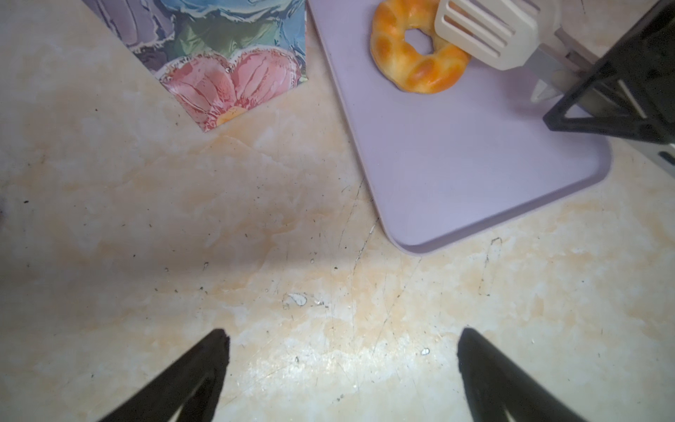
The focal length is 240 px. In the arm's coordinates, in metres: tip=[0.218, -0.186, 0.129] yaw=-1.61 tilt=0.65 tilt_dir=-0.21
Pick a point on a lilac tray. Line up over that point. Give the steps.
Lilac tray: pixel (465, 160)
Spot straight below the gripper: (323, 293)
Offset right in the picture: about 0.144 m
Offset up in the picture: about 0.121 m
Picture right, in the arm's axes = (cos(yaw), sin(yaw)) = (cos(-1.61), sin(-1.61)) = (-0.039, -0.999)
Picture up, in the arm's axes = (-sin(yaw), cos(yaw)) = (0.999, -0.039)
Move = offset right * picture right + offset up * picture up = 0.144 * (-0.039, -0.999) + 0.121 * (0.999, -0.039) = (0.115, -0.149) m
Goal = tip + move = (0.218, -0.186) + (0.115, -0.149) = (0.333, -0.335) m
Length of the move = sqrt(0.115^2 + (-0.149)^2) = 0.188 m
Lined up before moving (within 0.02 m)? 0.188 >= 0.02, so no
